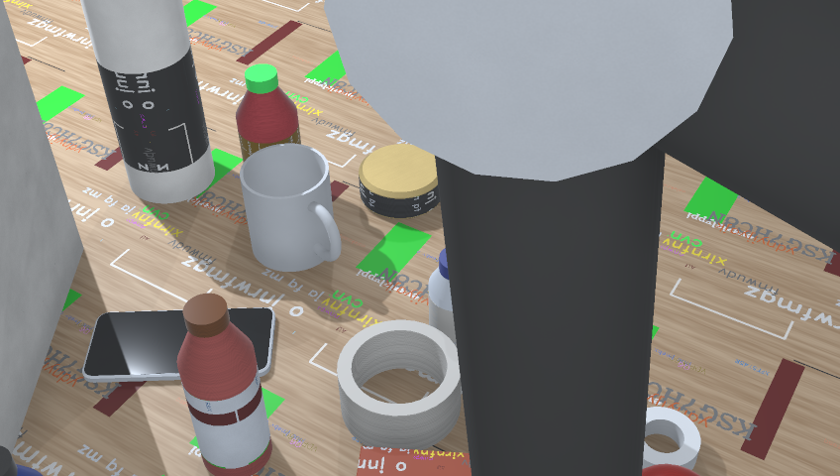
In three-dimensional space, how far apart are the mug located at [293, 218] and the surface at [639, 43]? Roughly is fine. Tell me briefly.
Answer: ~0.66 metres
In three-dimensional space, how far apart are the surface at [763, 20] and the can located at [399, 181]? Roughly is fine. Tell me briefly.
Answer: ~0.72 metres
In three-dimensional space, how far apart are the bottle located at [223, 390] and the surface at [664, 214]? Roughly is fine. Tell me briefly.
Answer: ~0.50 metres
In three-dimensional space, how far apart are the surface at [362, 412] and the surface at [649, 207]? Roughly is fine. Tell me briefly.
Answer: ~0.46 metres
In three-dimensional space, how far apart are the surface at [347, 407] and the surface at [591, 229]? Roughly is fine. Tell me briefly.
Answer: ~0.49 metres
